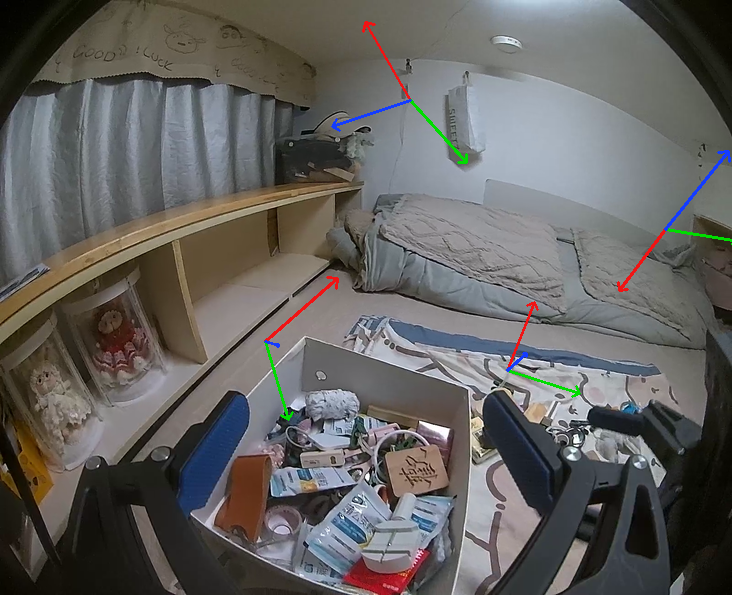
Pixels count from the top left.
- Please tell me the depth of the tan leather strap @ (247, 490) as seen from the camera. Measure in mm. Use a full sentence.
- The depth of the tan leather strap @ (247, 490) is 249 mm.
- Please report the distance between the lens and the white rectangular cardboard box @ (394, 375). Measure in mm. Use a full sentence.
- Measured from the camera, the white rectangular cardboard box @ (394, 375) is 404 mm away.
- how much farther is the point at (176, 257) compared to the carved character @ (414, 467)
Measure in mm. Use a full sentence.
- Seen from the camera, the point at (176, 257) lies further off than the carved character @ (414, 467) by about 68 mm.
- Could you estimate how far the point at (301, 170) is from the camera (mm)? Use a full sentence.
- The camera's distance to the point at (301, 170) comes out to 1041 mm.
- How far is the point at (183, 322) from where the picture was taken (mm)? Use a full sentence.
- From the viewpoint of this photo, the point at (183, 322) is 439 mm away.
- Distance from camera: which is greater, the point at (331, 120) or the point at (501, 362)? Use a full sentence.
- In this photo, of the point at (331, 120) and the point at (501, 362), the more distant one is the point at (331, 120).
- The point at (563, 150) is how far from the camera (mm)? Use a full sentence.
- The point at (563, 150) has a depth from the camera of 855 mm.
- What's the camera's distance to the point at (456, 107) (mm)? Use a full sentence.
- The point at (456, 107) lies at roughly 868 mm from the camera.
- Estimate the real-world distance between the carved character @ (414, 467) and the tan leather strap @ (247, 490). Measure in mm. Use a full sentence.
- The carved character @ (414, 467) and the tan leather strap @ (247, 490) sit about 201 mm from each other.
